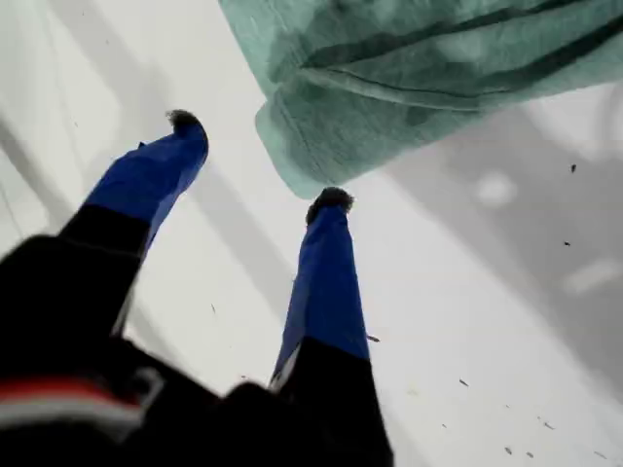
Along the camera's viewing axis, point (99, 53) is 8.6 in out.
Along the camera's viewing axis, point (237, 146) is 8.0 in out.
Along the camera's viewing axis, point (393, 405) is 9.1 in out.
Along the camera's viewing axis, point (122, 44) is 8.2 in out.
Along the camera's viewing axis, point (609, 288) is 5.6 in out.
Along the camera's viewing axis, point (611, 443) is 6.7 in out.
